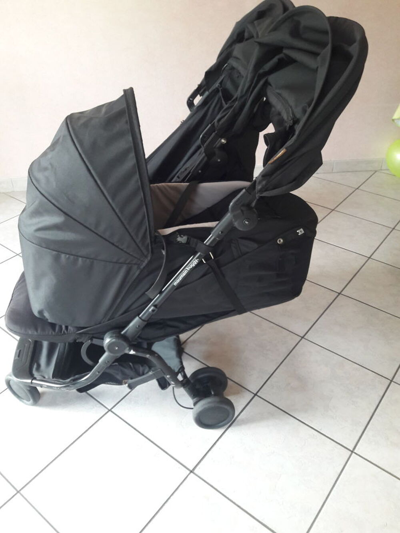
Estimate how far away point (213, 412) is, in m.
1.276
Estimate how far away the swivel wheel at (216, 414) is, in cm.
129.6
